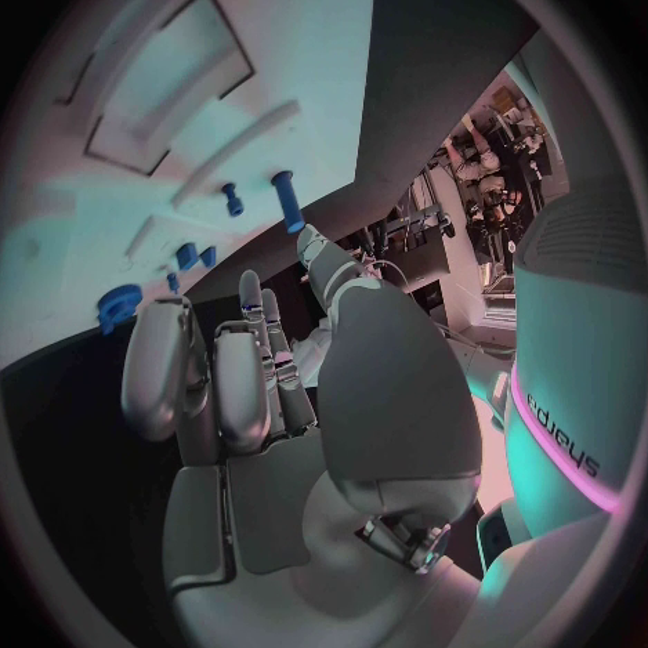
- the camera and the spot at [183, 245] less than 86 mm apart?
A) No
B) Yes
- A
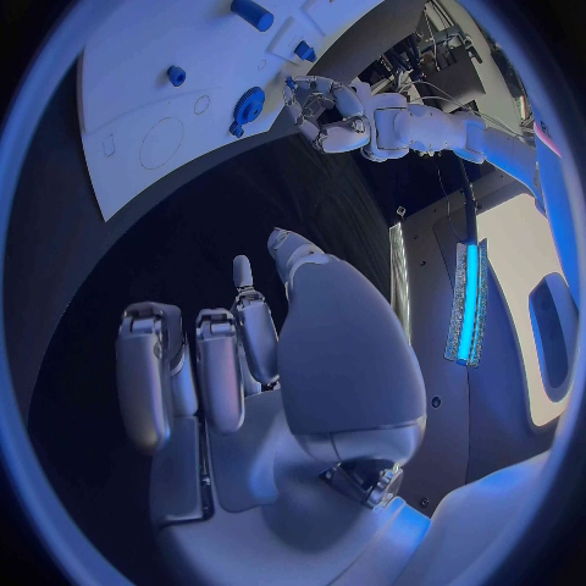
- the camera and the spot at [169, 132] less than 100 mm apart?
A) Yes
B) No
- B
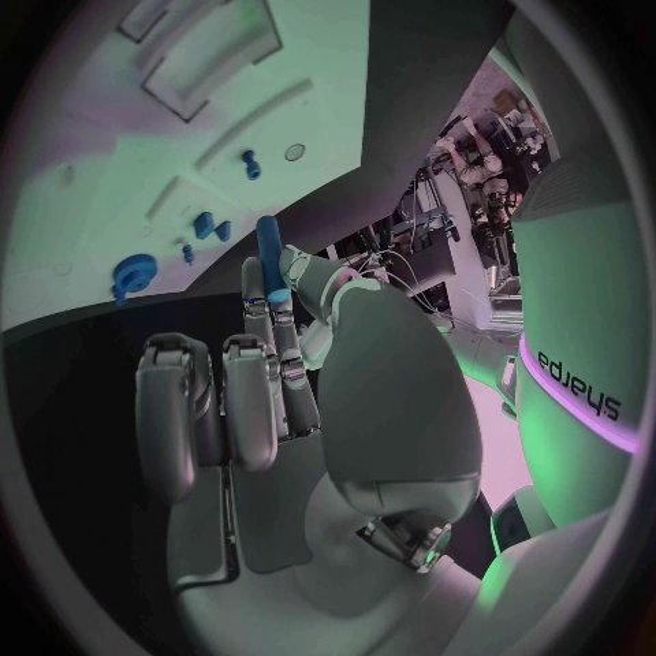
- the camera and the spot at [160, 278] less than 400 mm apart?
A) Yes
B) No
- A
